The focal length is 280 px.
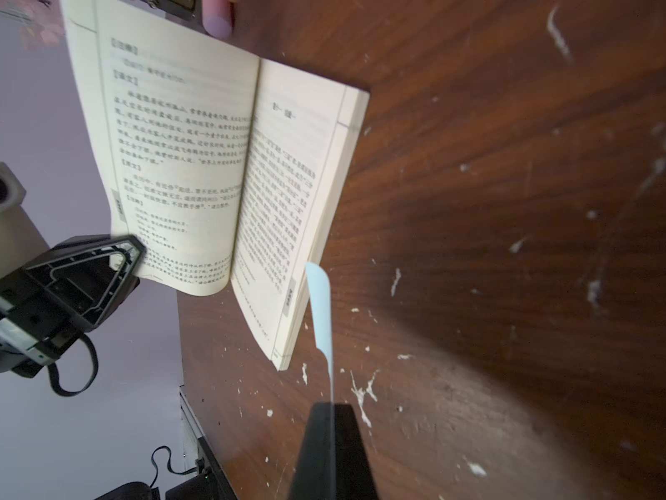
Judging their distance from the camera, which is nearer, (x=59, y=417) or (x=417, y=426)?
(x=417, y=426)

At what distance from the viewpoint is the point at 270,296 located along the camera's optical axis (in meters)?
0.213

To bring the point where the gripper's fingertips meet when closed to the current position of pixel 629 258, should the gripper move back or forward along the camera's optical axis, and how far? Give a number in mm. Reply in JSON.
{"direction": "back", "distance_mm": 19}

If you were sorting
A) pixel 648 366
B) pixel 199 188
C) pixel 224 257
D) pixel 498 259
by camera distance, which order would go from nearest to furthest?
pixel 648 366 → pixel 498 259 → pixel 199 188 → pixel 224 257

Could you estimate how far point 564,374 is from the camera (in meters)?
0.086

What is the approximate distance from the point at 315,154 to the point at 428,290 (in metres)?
0.093

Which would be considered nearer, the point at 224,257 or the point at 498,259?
the point at 498,259

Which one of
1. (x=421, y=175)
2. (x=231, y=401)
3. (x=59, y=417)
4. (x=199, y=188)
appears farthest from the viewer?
(x=59, y=417)

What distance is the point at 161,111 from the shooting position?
170 mm

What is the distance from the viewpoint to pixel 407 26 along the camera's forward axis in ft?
0.392

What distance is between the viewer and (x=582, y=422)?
0.275ft

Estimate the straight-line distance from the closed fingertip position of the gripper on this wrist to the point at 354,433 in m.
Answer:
0.021

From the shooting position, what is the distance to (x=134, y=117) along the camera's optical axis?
6.65 inches

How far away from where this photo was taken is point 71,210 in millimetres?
513

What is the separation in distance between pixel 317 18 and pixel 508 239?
156 millimetres

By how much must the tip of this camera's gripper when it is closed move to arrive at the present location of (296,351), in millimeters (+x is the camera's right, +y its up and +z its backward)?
(-22, -17, -106)

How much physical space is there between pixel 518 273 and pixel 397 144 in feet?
0.222

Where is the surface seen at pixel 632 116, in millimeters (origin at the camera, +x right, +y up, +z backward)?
(74, 31, -74)

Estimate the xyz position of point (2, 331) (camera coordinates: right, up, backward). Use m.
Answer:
(-0.263, -0.060, -0.206)

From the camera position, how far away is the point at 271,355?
21.7cm

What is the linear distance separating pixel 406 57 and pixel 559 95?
0.061 metres

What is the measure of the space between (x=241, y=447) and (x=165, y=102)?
32.4 centimetres

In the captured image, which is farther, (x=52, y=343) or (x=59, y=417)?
(x=59, y=417)

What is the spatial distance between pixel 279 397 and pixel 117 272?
0.565 ft

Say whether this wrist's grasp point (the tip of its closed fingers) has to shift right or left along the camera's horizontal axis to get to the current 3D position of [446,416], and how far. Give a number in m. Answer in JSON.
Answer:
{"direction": "right", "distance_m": 0.050}

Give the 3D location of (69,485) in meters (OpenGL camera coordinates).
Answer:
(-0.529, -0.439, -0.526)

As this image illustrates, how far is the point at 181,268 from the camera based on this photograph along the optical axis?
0.241 metres
